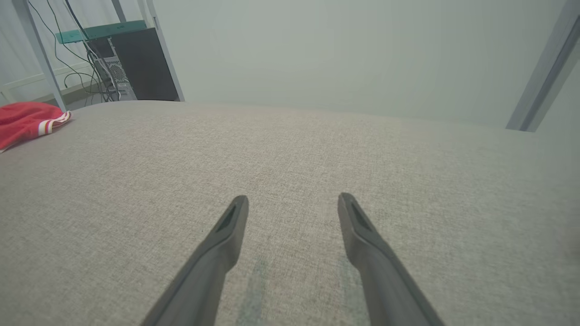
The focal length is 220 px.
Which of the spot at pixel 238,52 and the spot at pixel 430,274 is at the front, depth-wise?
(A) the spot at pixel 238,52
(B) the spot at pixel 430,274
B
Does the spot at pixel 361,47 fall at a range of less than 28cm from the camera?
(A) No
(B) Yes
A
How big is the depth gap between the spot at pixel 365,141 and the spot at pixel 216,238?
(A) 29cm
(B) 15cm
B
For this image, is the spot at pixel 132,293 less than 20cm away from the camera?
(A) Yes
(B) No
A
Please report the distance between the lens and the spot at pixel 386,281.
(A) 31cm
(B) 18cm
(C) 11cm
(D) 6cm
D
